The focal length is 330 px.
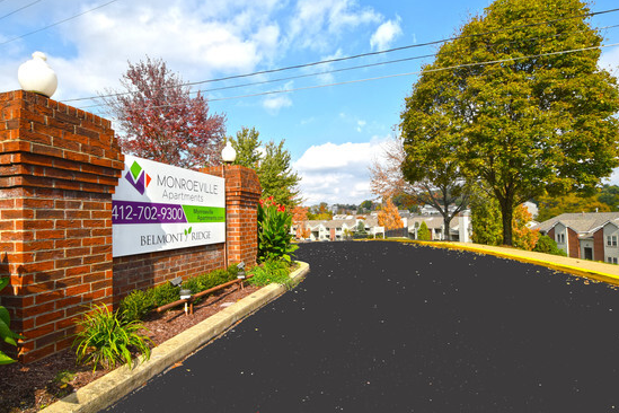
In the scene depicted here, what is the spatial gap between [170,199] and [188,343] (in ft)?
8.73

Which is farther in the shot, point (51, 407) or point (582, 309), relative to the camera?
point (582, 309)

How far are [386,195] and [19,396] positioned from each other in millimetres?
28949

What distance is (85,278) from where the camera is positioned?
3.48m

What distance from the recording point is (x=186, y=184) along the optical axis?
20.1 feet

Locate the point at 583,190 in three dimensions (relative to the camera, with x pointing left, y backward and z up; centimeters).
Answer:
(-1290, -1643, 76)

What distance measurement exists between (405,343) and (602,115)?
16.9m

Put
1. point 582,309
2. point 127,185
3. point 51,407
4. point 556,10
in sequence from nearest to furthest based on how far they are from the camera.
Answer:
point 51,407, point 127,185, point 582,309, point 556,10

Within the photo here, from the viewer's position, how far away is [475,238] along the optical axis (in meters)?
28.4

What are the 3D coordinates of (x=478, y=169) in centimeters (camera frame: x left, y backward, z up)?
(-854, -1742, 185)

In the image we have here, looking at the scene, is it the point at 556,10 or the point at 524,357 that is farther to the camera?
the point at 556,10

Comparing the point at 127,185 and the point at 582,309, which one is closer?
the point at 127,185

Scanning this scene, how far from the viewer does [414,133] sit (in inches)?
784

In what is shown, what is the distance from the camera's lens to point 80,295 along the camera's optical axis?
3.40 m

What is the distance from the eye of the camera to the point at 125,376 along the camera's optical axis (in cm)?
298

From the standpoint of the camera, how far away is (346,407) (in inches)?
108

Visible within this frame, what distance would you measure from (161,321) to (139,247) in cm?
111

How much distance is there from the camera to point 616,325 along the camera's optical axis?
474 centimetres

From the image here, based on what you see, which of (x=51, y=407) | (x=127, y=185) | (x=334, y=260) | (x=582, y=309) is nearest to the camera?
(x=51, y=407)

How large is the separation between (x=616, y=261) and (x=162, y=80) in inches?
1825

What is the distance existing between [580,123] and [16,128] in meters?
19.5

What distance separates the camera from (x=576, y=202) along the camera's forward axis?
71.4m

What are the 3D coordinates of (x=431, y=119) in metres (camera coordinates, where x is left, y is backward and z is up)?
(-6.44, -18.16, 4.66)
